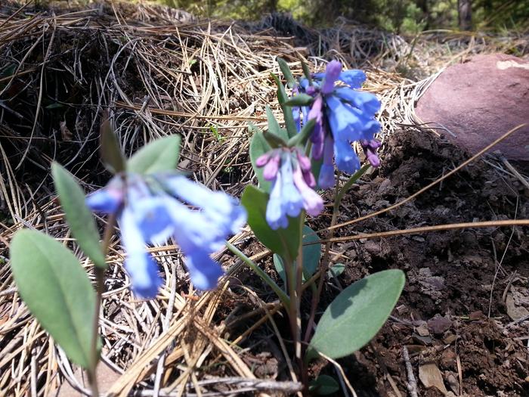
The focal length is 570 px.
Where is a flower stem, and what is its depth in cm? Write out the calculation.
Position in the image: (97, 306)
Opposite edges: (93, 395), (111, 214)
Size in the image = √((111 - 93)² + (395 - 214)²) = 182 px
Physical size ≈ 4.7 cm
Distance = focal length × physical size / size in the image = 570 × 4.7 / 182 = 14.7 cm
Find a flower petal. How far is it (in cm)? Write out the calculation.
Position in the image: (138, 257)
Opposite edges: (124, 209), (150, 297)
Size in the image = √((150 - 124)² + (297 - 209)²) = 92 px
Physical size ≈ 2.1 cm
Distance = focal length × physical size / size in the image = 570 × 2.1 / 92 = 13.0 cm
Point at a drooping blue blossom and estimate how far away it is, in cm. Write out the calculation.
Position in the image: (166, 221)
Opposite edges: (88, 197), (224, 243)
Size in the image = √((224 - 88)² + (243 - 197)²) = 144 px
Physical size ≈ 3.4 cm
Distance = focal length × physical size / size in the image = 570 × 3.4 / 144 = 13.5 cm
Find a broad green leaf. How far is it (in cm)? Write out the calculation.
Position in the image: (55, 290)
Opposite edges: (23, 230), (88, 363)
Size in the image = √((88 - 23)² + (363 - 230)²) = 148 px
Physical size ≈ 4.1 cm
Distance = focal length × physical size / size in the image = 570 × 4.1 / 148 = 15.8 cm
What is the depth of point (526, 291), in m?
0.231
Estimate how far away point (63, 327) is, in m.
0.155
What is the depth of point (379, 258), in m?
0.235
